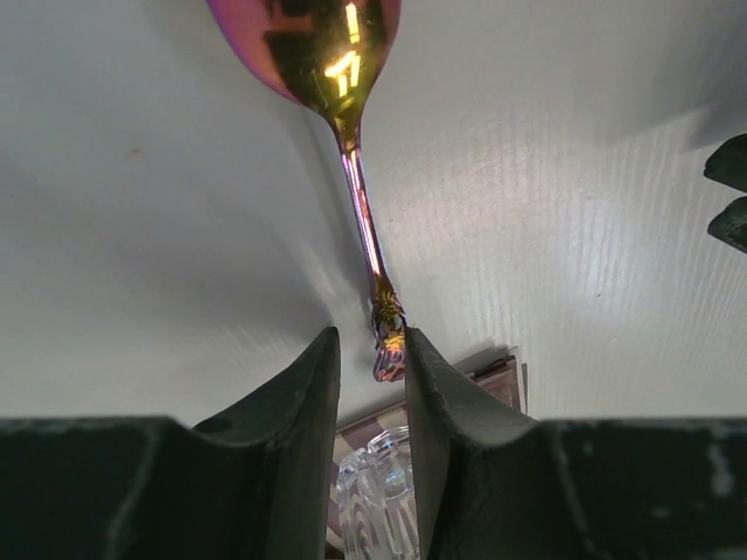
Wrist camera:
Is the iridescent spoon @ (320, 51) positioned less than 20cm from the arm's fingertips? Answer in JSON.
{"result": true}
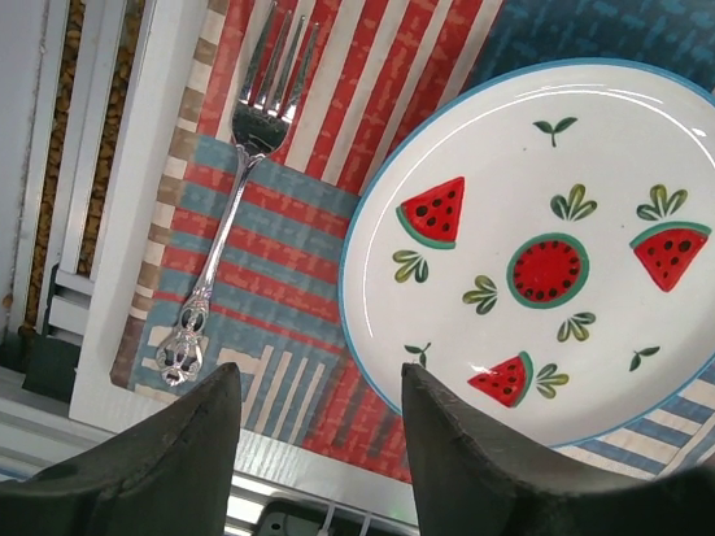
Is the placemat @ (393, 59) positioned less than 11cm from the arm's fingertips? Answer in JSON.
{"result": false}
